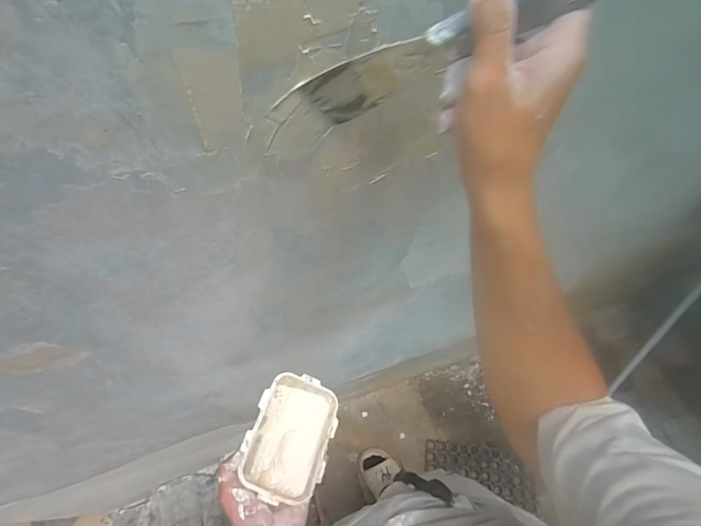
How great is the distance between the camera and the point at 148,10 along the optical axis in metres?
0.202

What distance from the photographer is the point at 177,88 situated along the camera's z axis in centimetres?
24.6

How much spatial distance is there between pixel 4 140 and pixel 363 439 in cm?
140.8

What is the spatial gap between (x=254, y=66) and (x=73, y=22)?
0.098 metres

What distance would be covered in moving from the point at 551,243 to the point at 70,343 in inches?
57.52

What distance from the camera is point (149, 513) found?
167.9cm

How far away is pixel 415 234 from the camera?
53.6 centimetres

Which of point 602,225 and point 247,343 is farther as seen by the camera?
point 602,225

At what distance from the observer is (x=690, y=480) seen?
0.813 feet

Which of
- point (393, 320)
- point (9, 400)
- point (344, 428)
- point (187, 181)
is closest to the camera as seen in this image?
point (187, 181)

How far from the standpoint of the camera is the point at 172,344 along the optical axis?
58.1 cm

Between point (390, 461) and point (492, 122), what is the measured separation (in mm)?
1365

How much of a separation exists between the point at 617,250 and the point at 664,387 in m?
0.622

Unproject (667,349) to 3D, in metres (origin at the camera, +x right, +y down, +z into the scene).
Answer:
(1.188, 0.317, 1.527)

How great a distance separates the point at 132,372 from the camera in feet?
2.021

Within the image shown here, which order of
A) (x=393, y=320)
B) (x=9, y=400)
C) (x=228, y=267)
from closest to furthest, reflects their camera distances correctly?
(x=228, y=267)
(x=9, y=400)
(x=393, y=320)

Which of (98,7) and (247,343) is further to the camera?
(247,343)

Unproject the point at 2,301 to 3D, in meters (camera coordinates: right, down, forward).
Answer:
(-0.319, 0.034, 0.365)

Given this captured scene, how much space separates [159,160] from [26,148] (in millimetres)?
78

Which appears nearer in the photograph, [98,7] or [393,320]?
[98,7]

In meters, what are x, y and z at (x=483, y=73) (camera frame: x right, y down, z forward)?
(0.074, -0.106, 0.214)

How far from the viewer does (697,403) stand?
1.486 meters

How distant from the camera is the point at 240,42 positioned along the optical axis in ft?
0.768
